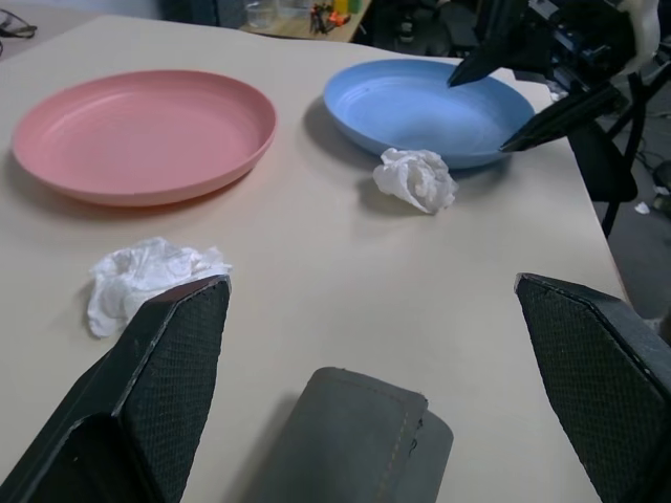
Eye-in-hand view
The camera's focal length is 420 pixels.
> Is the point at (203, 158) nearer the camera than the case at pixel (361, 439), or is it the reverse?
the case at pixel (361, 439)
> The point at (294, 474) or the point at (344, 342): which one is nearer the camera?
the point at (294, 474)
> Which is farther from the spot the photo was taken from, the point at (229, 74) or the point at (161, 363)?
the point at (229, 74)
